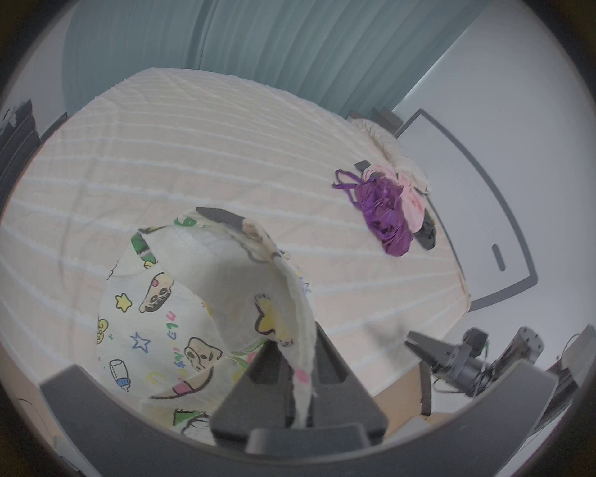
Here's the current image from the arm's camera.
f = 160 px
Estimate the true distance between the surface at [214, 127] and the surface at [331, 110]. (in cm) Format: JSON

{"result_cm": 129.4}

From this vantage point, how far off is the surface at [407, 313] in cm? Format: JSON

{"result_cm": 35.8}

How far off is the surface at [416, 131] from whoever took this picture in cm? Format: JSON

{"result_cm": 97.8}

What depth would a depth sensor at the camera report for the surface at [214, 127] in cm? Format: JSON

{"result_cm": 36.9}

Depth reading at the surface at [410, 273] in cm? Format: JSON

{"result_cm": 44.2}

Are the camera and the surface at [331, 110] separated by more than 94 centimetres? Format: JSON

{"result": true}

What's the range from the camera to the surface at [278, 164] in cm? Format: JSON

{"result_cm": 40.0}

